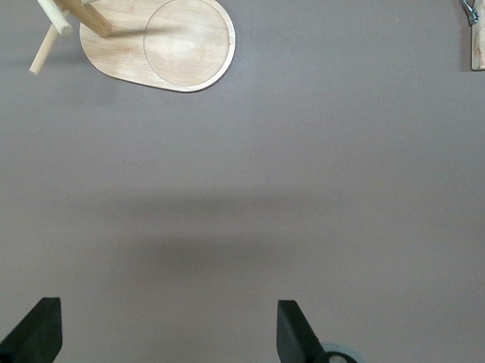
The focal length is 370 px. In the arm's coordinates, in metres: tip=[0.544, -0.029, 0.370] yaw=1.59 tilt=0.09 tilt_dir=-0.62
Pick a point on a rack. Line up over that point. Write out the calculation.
Rack: pixel (163, 36)
Where the gripper would land: (200, 169)
Offset right in the picture ≈ -0.048 m
Offset up in the picture ≈ 0.188 m
Picture right, in the arm's axes = (cos(yaw), sin(yaw)) = (cos(1.59), sin(1.59)) = (-0.019, 1.000)
Picture up, in the arm's axes = (-sin(yaw), cos(yaw)) = (-1.000, -0.019)
Move = offset right × picture right + offset up × picture up = -0.048 × (-0.019, 1.000) + 0.188 × (-1.000, -0.019) = (-0.187, -0.052) m
Goal = tip + move = (0.544, -0.029) + (-0.187, -0.052) = (0.357, -0.081) m
Length of the move = √((-0.187)² + (-0.052)²) = 0.194 m
Lined up to begin with (within 0.02 m)? 0.194 ≥ 0.02, so no
